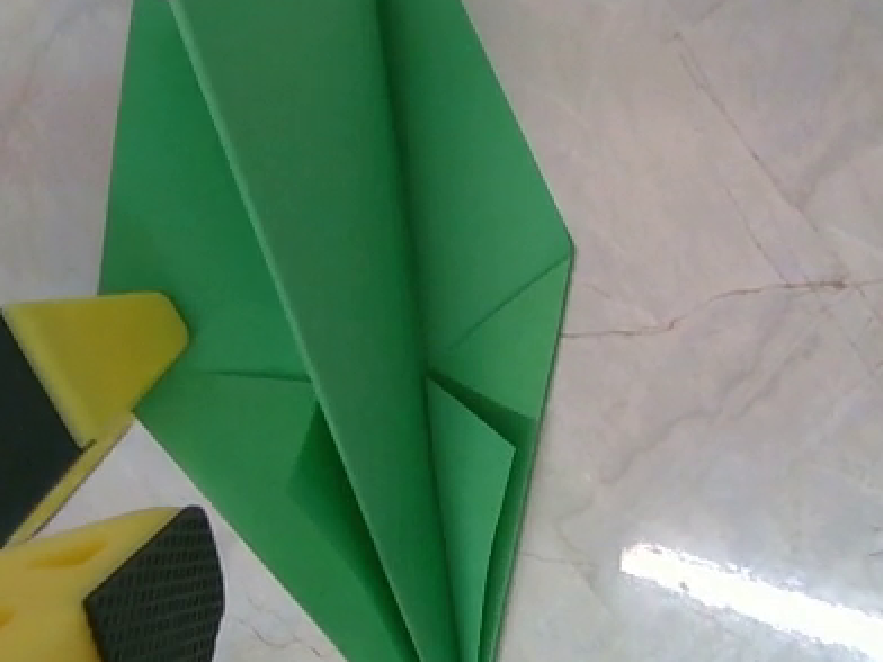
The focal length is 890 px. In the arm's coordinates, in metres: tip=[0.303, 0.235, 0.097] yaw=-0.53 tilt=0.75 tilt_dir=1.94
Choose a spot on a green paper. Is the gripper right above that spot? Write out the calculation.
Green paper: at (332, 192)
Going straight down, the gripper lands at: (836, 396)
Error right in the picture ≈ -0.104 m
Error up in the picture ≈ 0.040 m
Picture right, in the arm's axes = (cos(yaw), sin(yaw)) = (cos(-0.53), sin(-0.53)) = (0.863, -0.506)
Picture up, in the arm's axes = (-sin(yaw), cos(yaw)) = (0.506, 0.863)
Move = error right × picture right + error up × picture up = -0.104 × (0.863, -0.506) + 0.040 × (0.506, 0.863) = (-0.070, 0.087) m
Target = tip + move = (0.303, 0.235) + (-0.070, 0.087) = (0.233, 0.322) m
Length of the move = √((-0.070)² + 0.087²) = 0.112 m
Lined up (within 0.02 m)? 0.112 ≥ 0.02, so no
